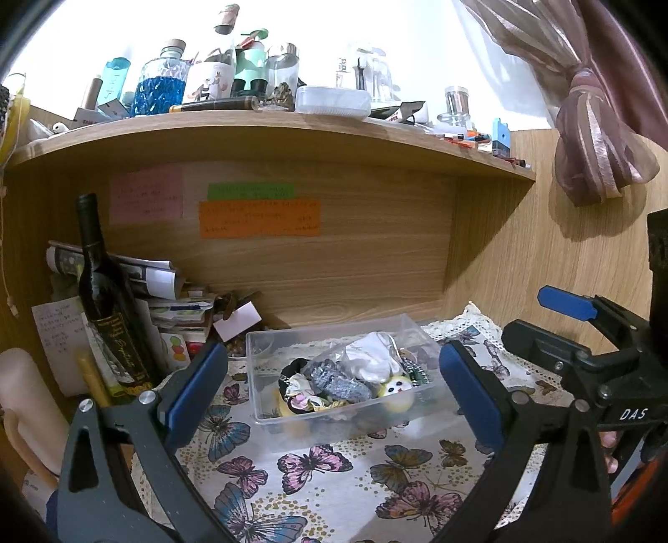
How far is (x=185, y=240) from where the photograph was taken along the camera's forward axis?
0.37 m

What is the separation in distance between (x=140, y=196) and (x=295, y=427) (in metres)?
0.41

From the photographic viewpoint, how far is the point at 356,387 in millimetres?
258

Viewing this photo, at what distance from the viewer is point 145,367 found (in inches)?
9.18

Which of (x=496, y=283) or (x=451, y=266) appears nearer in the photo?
(x=496, y=283)

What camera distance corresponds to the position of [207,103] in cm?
16.2

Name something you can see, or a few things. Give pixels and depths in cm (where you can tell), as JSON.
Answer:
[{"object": "clear plastic box", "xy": [267, 412]}, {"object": "white cloth pouch", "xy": [372, 361], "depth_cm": 31.0}, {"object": "butterfly cloth", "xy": [317, 472], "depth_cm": 20.9}, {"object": "tied curtain", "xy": [597, 137]}, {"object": "dark wine bottle", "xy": [108, 309]}, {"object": "wooden shelf", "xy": [271, 133], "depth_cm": 21.1}]

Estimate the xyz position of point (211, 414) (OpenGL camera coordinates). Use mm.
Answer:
(-159, -188, -268)

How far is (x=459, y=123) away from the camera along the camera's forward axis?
0.37 metres

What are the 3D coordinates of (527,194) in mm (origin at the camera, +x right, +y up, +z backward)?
(343, 133, -344)

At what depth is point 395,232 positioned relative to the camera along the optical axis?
1.658ft

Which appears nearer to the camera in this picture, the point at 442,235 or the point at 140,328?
the point at 140,328

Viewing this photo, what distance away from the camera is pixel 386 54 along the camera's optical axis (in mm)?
359

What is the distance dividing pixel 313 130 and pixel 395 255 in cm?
36.0

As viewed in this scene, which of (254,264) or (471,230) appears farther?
(471,230)

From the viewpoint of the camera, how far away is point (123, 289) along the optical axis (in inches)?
8.53

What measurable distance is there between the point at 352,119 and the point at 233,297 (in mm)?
300

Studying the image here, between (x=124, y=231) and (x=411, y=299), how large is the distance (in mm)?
602
